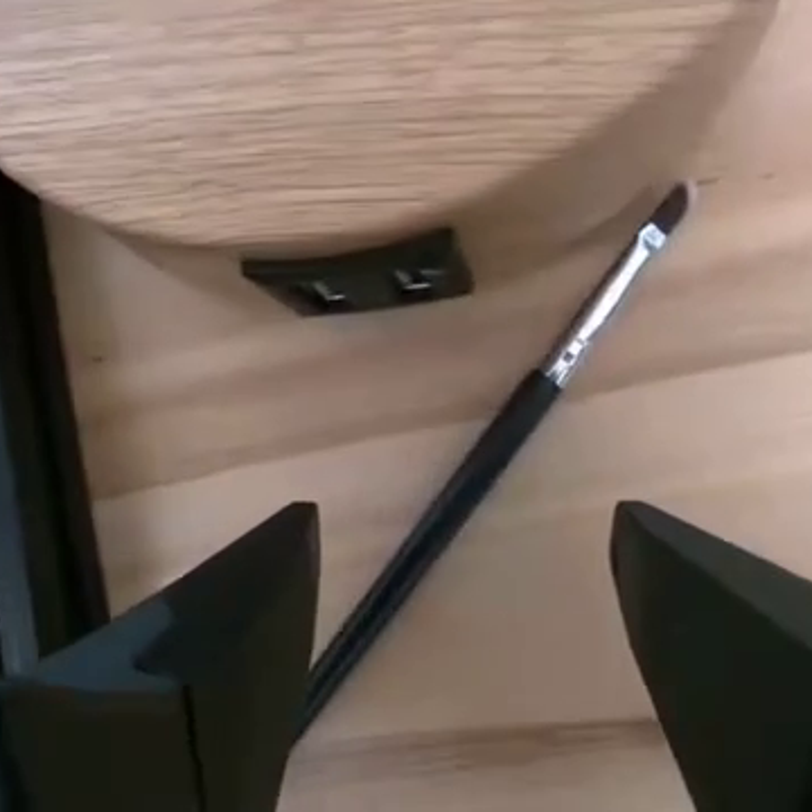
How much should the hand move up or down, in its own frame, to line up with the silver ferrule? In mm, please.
Up by 32 mm
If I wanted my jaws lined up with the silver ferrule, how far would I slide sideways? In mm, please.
Right by 24 mm
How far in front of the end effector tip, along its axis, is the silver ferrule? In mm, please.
25 mm
